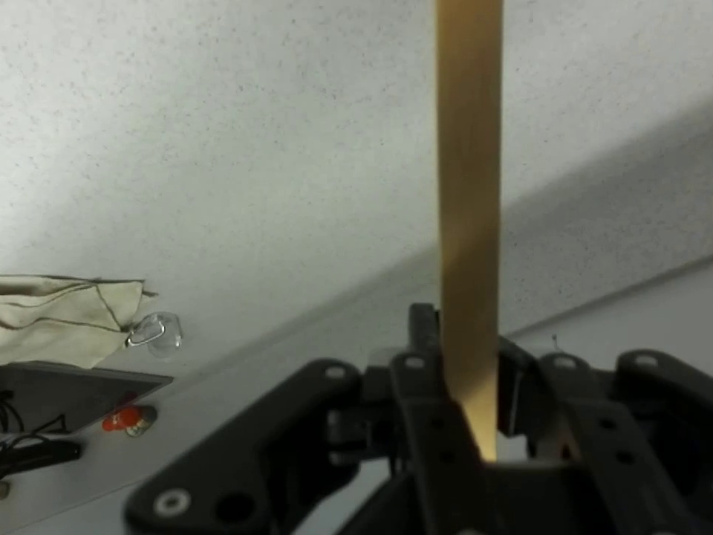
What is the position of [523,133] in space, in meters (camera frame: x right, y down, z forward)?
(0.125, -0.100, 0.414)

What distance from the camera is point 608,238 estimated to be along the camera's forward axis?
18.55 inches

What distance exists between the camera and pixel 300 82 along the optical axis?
0.330m

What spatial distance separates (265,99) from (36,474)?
0.984 metres

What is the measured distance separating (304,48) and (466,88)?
22.4 cm

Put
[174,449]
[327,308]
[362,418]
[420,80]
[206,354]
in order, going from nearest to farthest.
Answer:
[362,418]
[420,80]
[327,308]
[206,354]
[174,449]

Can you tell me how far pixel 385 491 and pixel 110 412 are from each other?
84.3 cm

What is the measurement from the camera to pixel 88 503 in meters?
0.858

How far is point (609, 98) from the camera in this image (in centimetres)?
39.8

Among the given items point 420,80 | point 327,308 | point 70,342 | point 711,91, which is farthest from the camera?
point 327,308

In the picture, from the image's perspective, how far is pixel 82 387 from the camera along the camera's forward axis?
707 mm

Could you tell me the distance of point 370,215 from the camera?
47.6 cm

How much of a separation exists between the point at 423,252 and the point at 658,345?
0.214m

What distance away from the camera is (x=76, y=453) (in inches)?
35.48

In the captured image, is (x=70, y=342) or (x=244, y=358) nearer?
(x=70, y=342)

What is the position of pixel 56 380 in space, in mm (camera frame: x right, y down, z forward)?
(-378, 142, 670)

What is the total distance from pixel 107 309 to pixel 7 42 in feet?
0.973

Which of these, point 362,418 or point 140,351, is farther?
point 140,351

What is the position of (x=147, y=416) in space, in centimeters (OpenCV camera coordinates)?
(-30.8, 21.9, 78.9)

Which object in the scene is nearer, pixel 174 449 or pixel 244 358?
pixel 244 358

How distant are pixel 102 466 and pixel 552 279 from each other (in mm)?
752

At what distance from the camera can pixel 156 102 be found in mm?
320

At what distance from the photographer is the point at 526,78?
1.197ft
